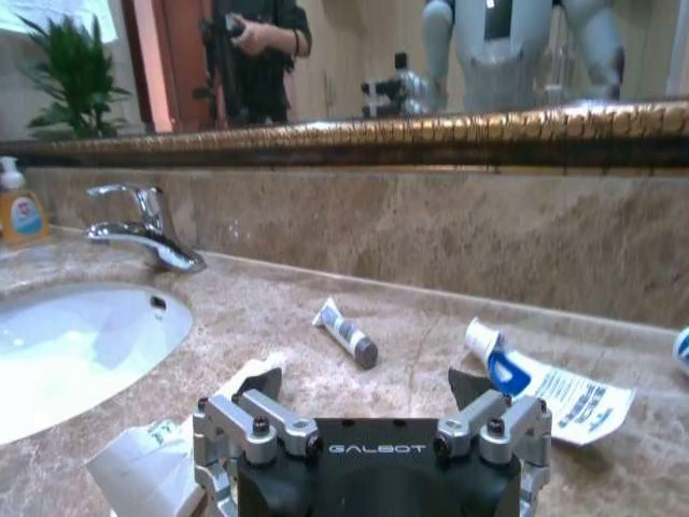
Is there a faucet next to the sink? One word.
Yes
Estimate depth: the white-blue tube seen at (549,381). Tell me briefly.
Around 0.295 m.
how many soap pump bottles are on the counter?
There is one soap pump bottle.
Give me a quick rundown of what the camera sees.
A robot gripper is over a brown stone bathroom counter with a white sink, a chrome faucet, a soap bottle, some tubes and a crumpled white item, with a mirror behind.
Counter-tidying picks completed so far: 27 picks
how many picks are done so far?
27 picks
